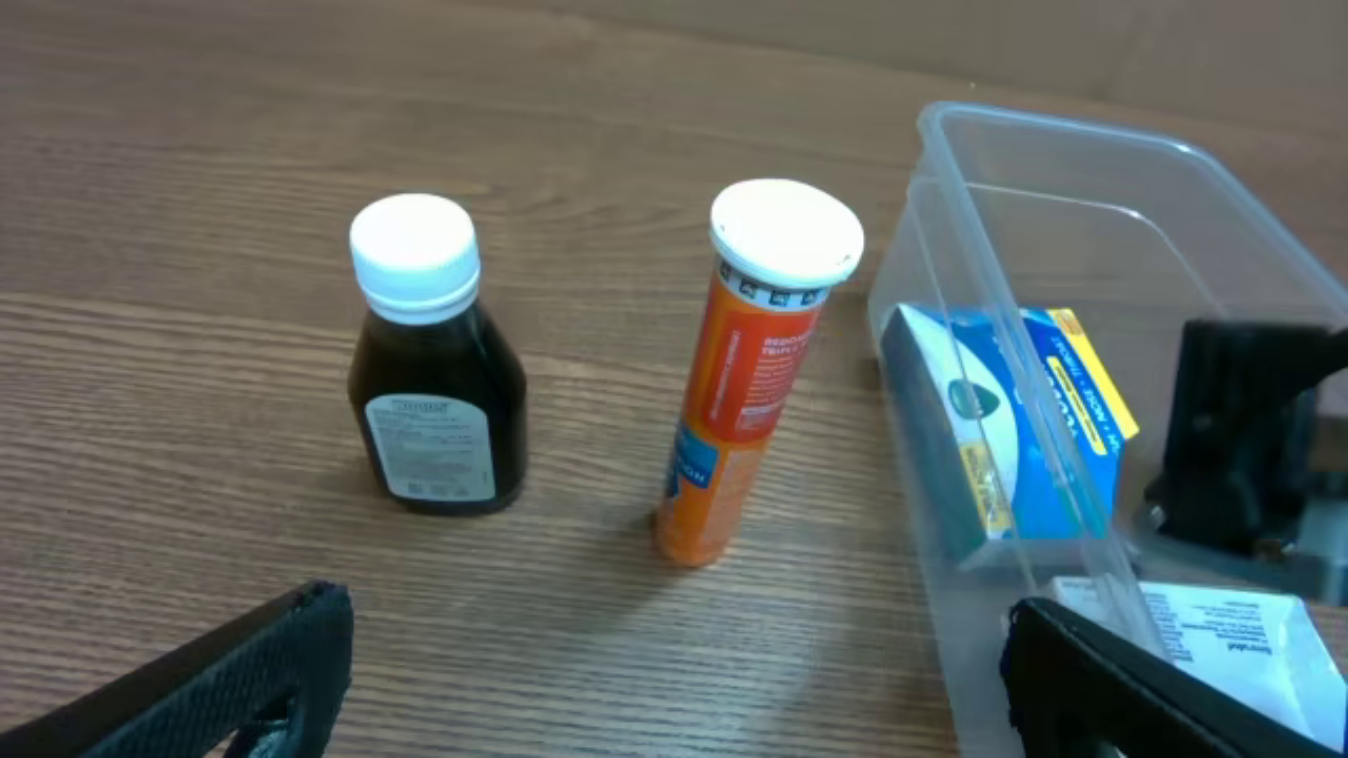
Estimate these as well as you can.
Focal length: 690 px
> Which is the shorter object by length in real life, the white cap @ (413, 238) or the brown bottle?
the white cap
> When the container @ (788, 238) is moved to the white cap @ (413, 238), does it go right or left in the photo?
left
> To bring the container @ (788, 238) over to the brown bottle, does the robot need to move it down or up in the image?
down
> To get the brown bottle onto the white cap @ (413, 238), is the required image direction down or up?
up
